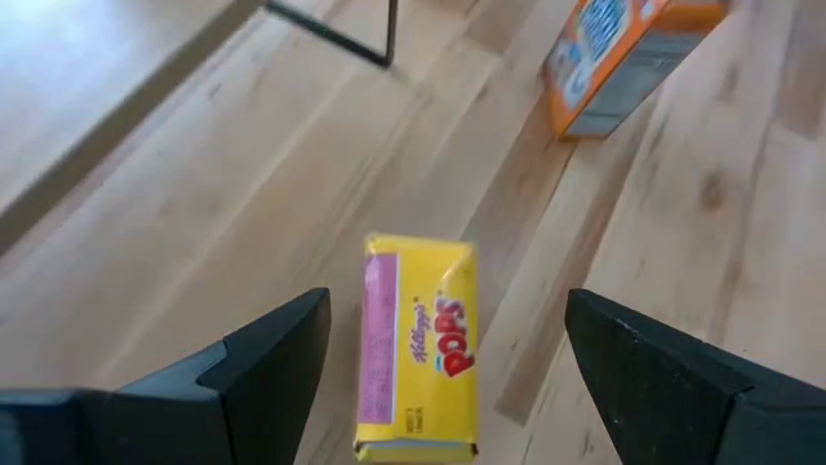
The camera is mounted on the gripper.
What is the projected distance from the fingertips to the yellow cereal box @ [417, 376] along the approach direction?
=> About 11 millimetres
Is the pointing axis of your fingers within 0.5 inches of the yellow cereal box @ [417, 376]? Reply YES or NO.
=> NO
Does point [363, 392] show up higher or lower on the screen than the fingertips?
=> Lower
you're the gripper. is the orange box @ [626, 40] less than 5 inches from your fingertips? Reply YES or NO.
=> NO
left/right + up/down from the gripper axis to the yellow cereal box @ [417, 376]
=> Left: 10 millimetres; down: 30 millimetres
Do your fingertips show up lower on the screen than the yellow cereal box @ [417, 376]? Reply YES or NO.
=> NO
